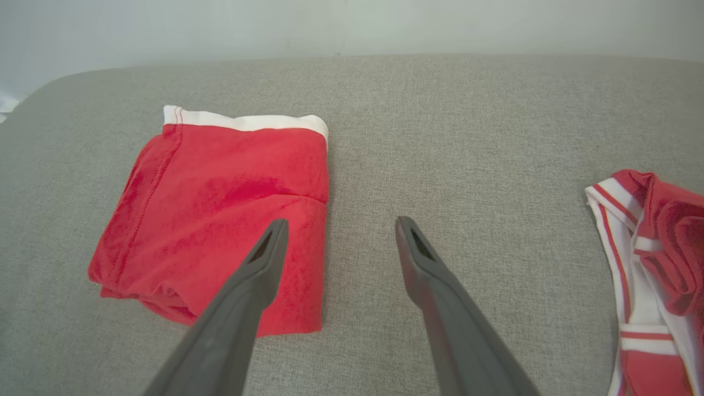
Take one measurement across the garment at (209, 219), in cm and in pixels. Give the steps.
Actual size ≈ 15.7 cm
Edge pixels: (114, 213), (324, 228)
Size in pixels = √((324 - 114)² + (228 - 213)²) = 211 px
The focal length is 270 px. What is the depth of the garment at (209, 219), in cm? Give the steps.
Depth = focal length · actual size / size in pixels = 270 · 15.7 / 211 = 20.1 cm
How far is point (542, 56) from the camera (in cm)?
29.2
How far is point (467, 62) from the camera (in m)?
0.298
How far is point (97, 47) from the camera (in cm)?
54.8
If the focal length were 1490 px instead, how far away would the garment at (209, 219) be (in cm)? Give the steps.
Depth = focal length · actual size / size in pixels = 1490 · 15.7 / 211 = 110.9 cm
